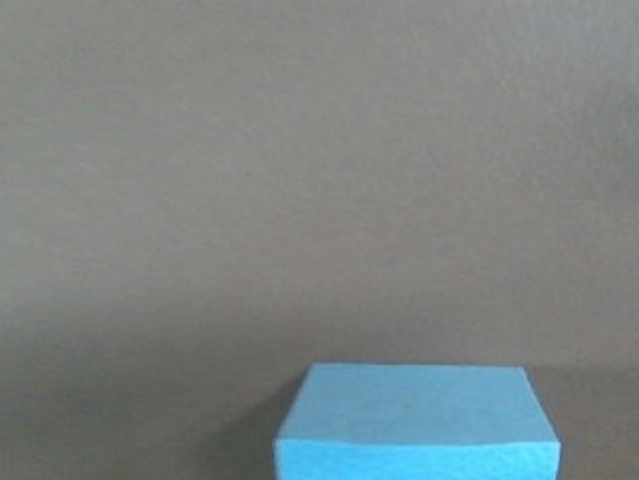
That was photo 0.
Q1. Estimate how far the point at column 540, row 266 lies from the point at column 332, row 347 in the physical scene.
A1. Approximately 61 mm.

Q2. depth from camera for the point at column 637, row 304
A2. The camera is 200 mm from the point at column 637, row 304.

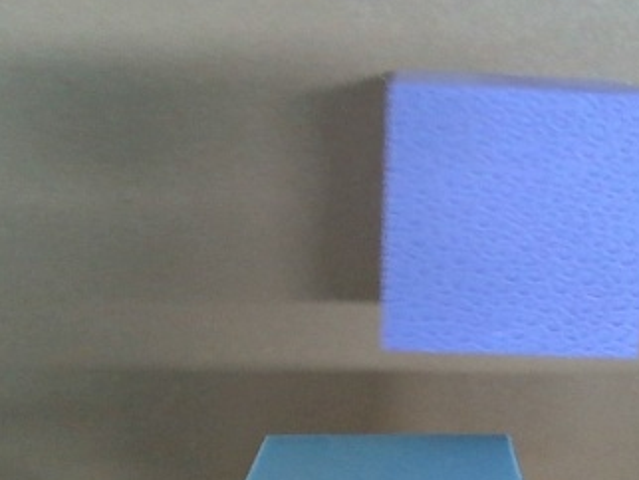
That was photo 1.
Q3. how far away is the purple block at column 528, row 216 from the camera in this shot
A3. The camera is 158 mm from the purple block at column 528, row 216.

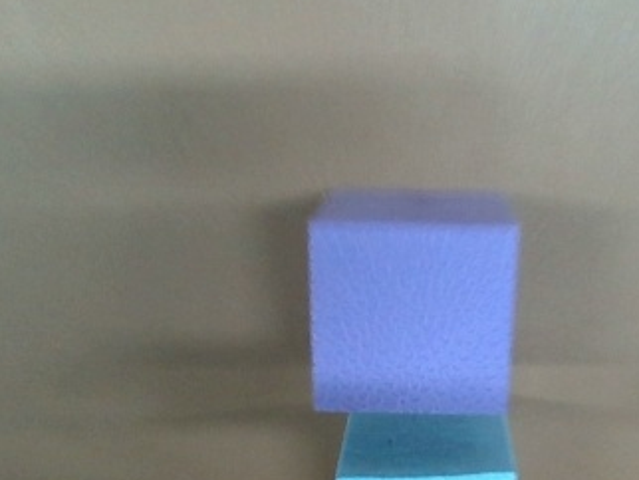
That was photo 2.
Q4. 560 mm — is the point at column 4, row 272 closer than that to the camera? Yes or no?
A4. yes

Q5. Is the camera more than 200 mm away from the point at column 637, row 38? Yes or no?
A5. yes

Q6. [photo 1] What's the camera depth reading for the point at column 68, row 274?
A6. It's about 244 mm away.

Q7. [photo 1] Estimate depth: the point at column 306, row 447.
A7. About 177 mm.

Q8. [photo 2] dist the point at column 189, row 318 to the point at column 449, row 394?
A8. Approximately 114 mm.

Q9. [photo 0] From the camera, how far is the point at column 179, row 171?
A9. Approximately 211 mm.

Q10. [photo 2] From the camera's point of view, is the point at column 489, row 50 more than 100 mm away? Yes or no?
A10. yes

